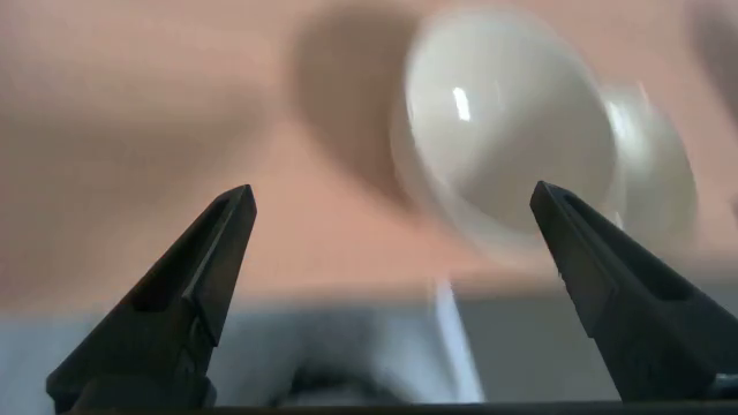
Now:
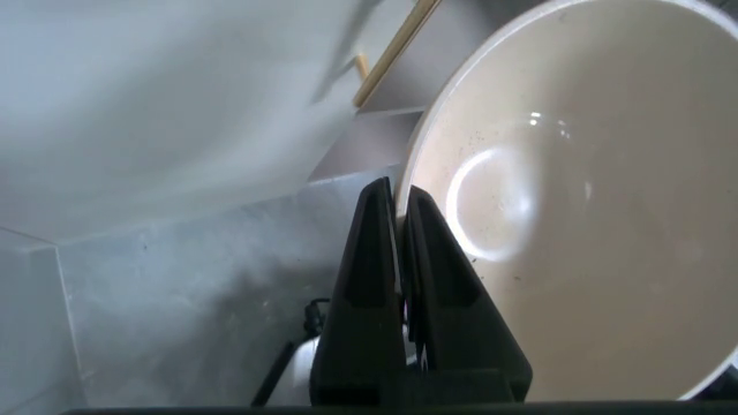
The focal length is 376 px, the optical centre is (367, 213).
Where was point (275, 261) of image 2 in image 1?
[281, 329]
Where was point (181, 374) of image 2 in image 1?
out of view
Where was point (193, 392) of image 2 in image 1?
out of view
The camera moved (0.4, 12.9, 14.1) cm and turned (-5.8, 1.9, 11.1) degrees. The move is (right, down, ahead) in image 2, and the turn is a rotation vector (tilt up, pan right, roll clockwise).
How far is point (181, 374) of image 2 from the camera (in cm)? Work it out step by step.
In image 1: out of view, so can't triangulate
Estimated depth ~ 68.9 cm
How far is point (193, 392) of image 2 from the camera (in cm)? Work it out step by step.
In image 1: out of view, so can't triangulate
Estimated depth ~ 69.1 cm
